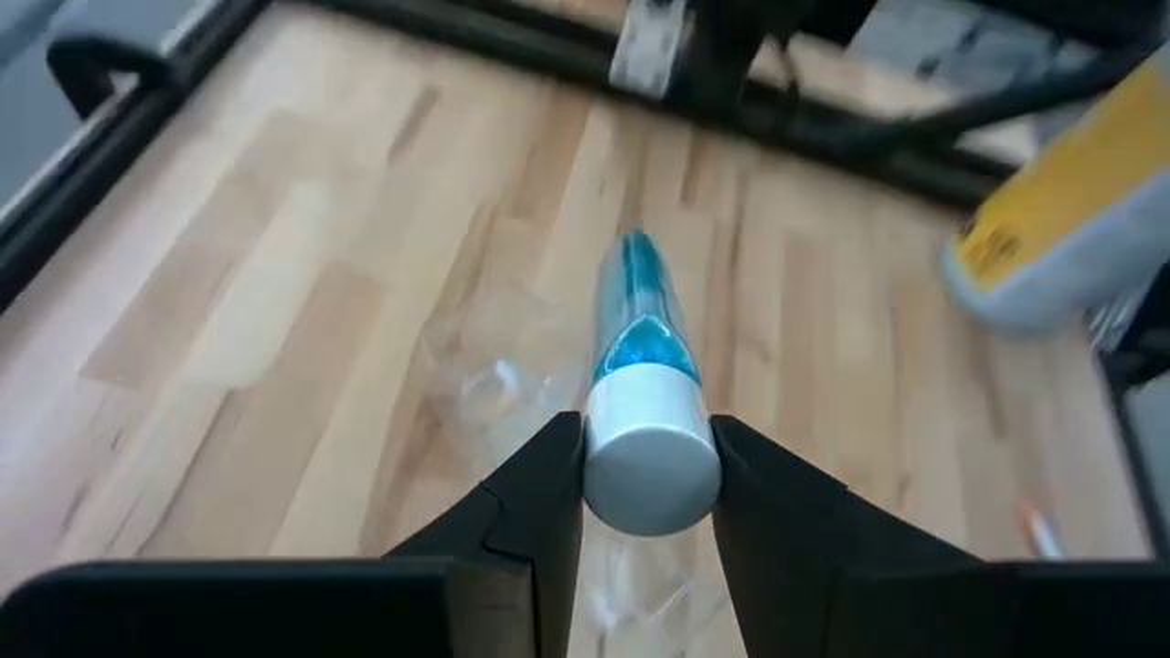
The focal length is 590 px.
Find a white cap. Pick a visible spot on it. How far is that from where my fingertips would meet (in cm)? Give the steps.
Where the fingertips would meet: pixel (645, 438), depth ≈ 11.0 cm
White cap: pixel (651, 450), depth ≈ 9.0 cm
Ahead = object depth - fingertip depth = 9.0 - 11.0 = -2.0 cm
Right of the fingertips ≈ -0.1 cm
Down from the fingertips ≈ -0.1 cm
Total distance = √(ahead² + right² + down²) = √((-2.0)² + (-0.1)² + (-0.1)²) = 2.0 cm
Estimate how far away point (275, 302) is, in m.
0.355
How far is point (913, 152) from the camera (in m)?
0.528
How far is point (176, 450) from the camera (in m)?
0.305
